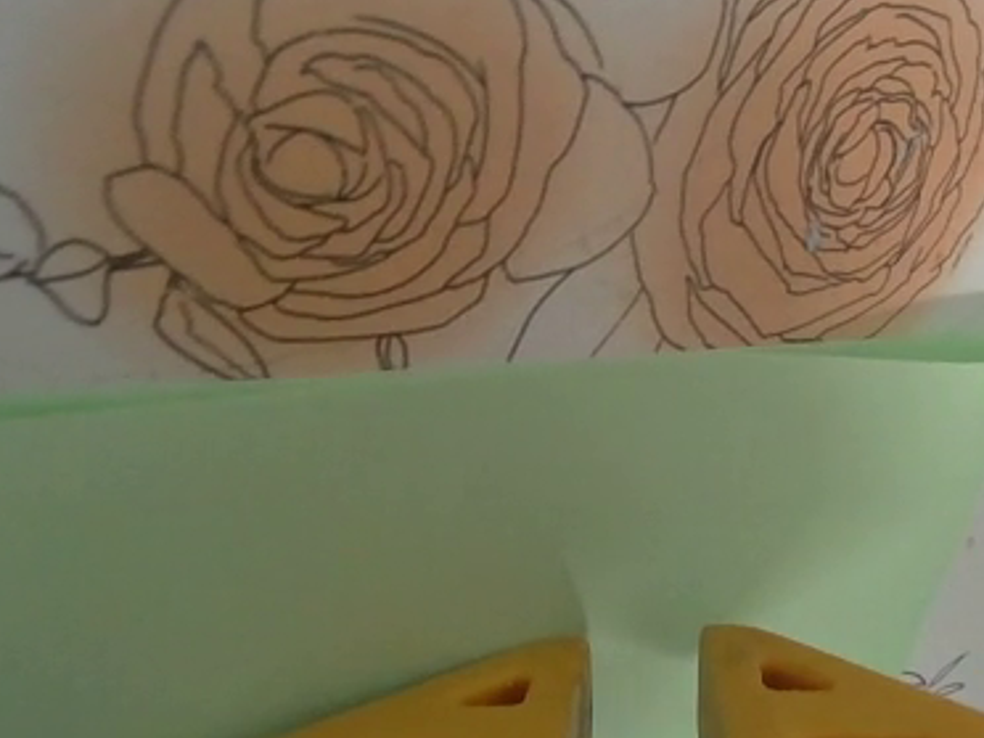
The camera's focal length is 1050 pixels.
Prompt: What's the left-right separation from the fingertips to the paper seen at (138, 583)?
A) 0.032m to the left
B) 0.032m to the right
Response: A

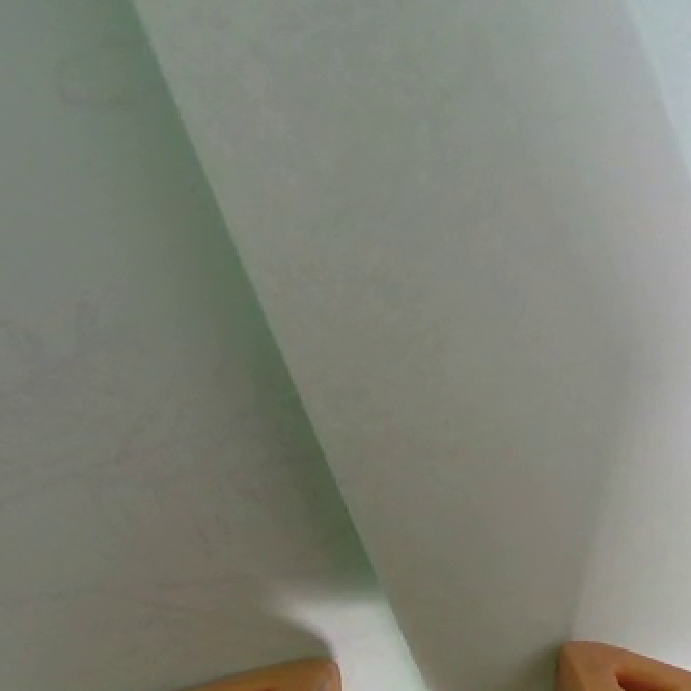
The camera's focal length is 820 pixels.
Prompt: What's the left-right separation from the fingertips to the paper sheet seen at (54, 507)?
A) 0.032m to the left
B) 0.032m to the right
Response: A

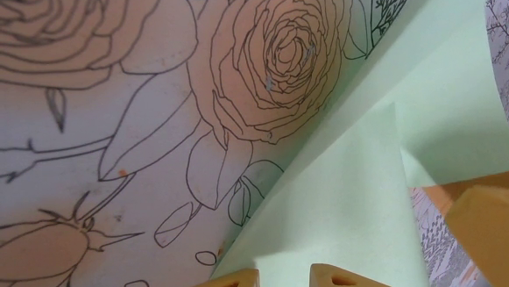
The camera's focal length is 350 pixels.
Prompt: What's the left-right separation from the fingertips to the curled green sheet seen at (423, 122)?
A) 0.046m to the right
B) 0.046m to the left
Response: A

